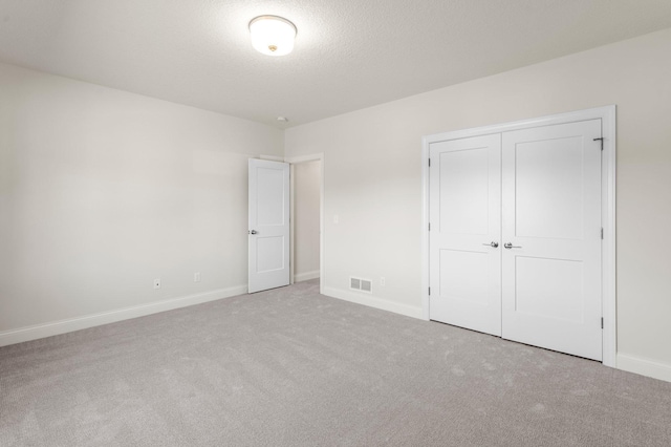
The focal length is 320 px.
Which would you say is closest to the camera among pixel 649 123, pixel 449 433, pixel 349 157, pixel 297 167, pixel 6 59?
pixel 449 433

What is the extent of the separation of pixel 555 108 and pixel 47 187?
5064 millimetres

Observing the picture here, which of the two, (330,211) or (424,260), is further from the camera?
(330,211)

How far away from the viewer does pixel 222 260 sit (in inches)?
191

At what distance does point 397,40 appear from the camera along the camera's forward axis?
2.68m

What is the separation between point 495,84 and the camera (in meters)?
3.32

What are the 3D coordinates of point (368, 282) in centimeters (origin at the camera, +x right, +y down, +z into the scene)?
(45, 82, 446)

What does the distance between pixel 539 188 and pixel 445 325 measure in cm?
174

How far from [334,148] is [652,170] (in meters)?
3.47

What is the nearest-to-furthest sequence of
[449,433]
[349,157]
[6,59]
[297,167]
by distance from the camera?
[449,433] → [6,59] → [349,157] → [297,167]

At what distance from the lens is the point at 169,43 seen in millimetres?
2730

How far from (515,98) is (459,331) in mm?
2454

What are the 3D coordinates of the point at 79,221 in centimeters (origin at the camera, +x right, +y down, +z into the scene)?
(-282, -2, 356)

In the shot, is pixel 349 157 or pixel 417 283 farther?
pixel 349 157

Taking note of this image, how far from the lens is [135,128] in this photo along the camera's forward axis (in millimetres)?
3961

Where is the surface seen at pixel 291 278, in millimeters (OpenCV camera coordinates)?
(-766, 969, 5703)

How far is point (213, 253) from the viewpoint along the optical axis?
4750 mm

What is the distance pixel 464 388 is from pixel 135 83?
4.37m

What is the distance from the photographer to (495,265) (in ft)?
10.9

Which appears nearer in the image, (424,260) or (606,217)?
(606,217)

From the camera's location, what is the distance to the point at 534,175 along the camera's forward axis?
3082 mm

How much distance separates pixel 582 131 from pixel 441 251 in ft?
5.62

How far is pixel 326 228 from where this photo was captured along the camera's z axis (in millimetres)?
5004
